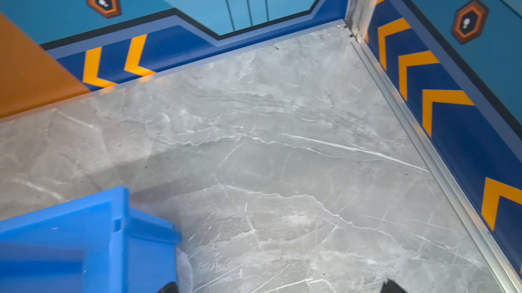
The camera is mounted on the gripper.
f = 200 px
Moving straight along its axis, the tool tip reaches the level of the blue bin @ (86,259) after fourteen centimetres.
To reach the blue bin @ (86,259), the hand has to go left.
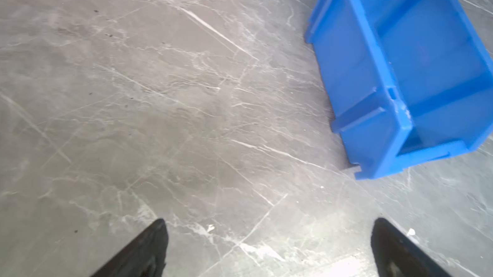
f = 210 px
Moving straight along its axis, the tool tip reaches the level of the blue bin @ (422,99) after twenty-two centimetres.
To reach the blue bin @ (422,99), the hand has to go right.
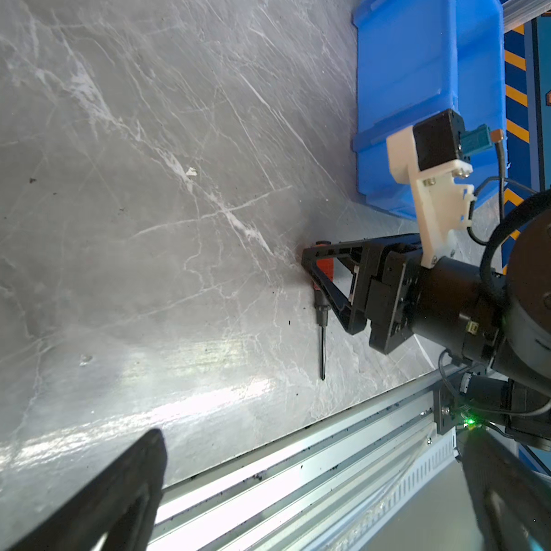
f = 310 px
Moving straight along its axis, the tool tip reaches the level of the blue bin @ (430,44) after twenty-eight centimetres.
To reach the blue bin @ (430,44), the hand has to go right.
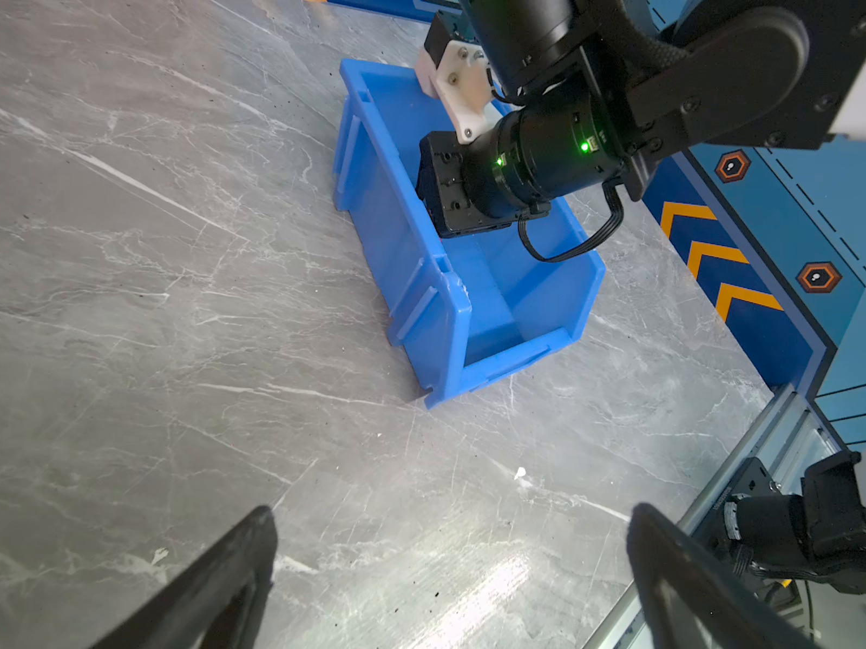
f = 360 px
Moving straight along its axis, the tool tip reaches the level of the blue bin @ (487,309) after twenty-eight centimetres.
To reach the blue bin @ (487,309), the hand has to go right.
